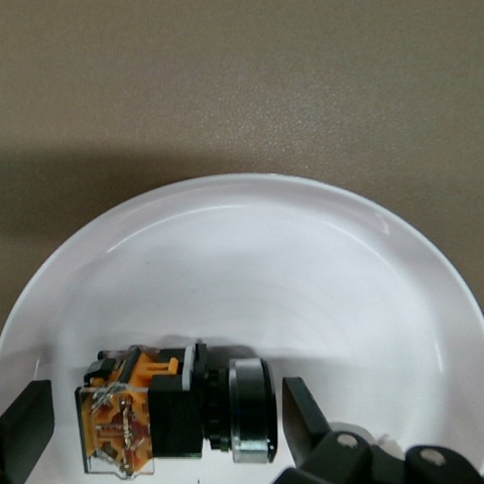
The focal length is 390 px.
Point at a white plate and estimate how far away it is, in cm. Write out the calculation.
Position in the image: (292, 269)
Edges: (2, 334), (482, 318)
Apparent span = √((482 − 2)² + (334 − 318)²) = 480 px
Real span ≈ 16.6 cm
Distance = focal length × real span / apparent span = 390 × 16.6 / 480 = 13.5 cm
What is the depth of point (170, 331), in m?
0.15
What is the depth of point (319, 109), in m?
0.14
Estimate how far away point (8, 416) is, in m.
0.12
